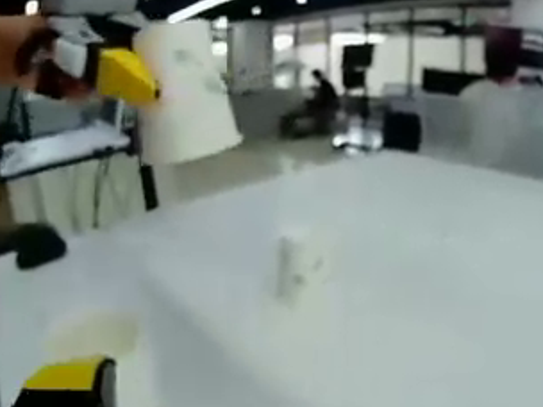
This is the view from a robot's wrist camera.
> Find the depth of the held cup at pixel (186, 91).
The depth is 0.209 m.
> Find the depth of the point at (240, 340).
The depth is 0.366 m.
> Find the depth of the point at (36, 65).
The depth is 0.277 m.
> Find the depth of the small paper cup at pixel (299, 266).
The depth is 0.404 m.
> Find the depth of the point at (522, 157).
The depth is 0.929 m.
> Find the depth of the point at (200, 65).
The depth is 0.211 m.
